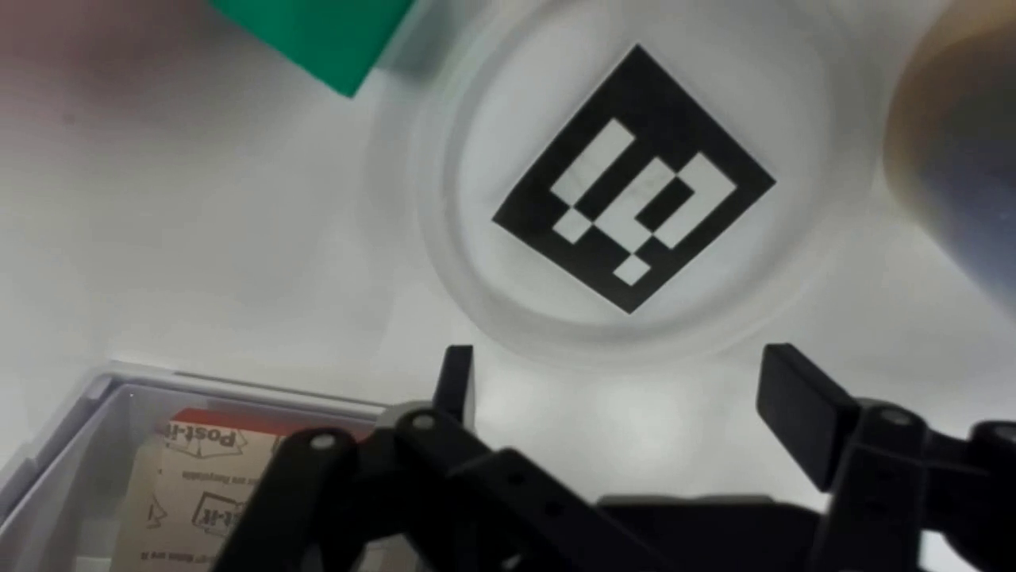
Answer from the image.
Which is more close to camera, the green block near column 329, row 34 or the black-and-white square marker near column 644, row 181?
green block

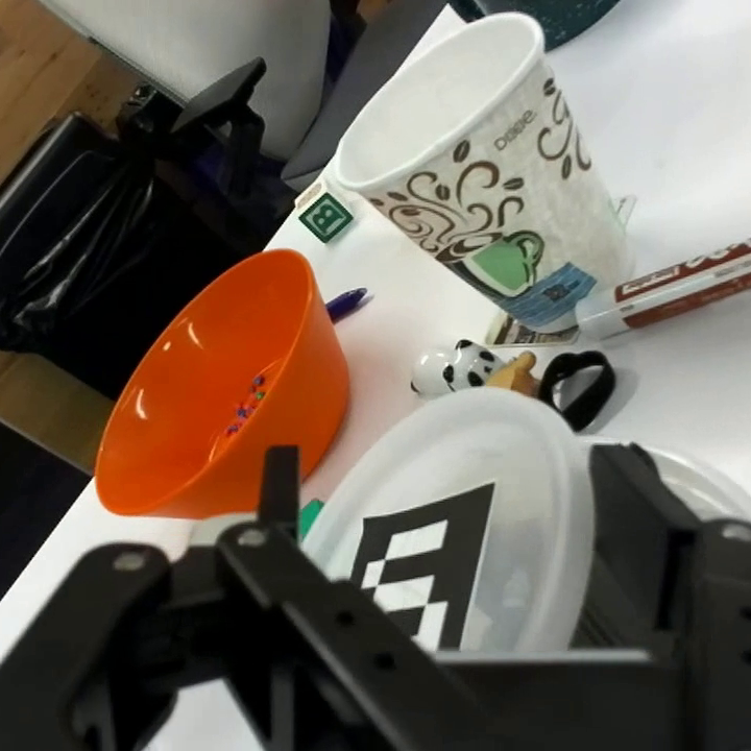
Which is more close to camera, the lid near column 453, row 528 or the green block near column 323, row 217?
lid

